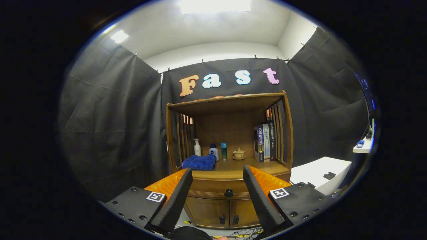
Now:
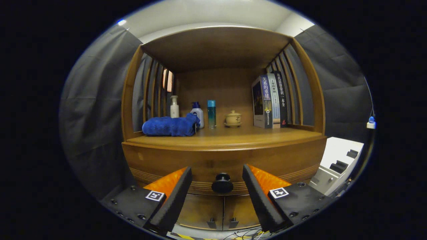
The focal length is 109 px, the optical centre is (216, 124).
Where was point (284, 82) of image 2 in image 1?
[275, 128]
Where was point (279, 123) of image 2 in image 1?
[268, 158]
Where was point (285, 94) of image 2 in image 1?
[274, 138]
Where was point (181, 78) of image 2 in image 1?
[199, 121]
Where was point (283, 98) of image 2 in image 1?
[273, 141]
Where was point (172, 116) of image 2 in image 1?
[196, 153]
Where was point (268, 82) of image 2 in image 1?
[262, 132]
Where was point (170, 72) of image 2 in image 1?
[190, 118]
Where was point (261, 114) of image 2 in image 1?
[257, 152]
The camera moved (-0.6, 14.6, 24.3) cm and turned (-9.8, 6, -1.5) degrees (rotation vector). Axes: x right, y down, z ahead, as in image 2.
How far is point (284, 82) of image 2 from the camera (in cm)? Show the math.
Same point in image 1: (275, 128)
Lens distortion: too large to triangulate
Depth by eye ≈ 36.7 cm
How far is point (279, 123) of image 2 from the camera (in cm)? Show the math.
Same point in image 1: (268, 158)
Lens distortion: too large to triangulate
Depth by eye ≈ 39.1 cm
